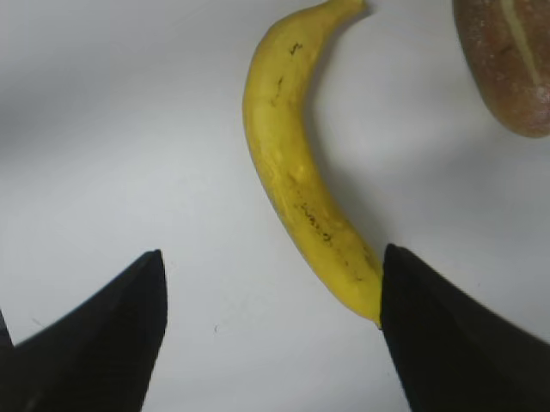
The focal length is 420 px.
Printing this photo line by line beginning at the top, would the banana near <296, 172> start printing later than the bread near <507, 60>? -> yes
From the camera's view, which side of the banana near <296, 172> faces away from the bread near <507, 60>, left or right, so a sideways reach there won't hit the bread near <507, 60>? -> left
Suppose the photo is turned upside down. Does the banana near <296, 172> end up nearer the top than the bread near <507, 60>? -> yes
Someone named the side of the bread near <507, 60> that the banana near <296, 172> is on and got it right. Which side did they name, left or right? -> left
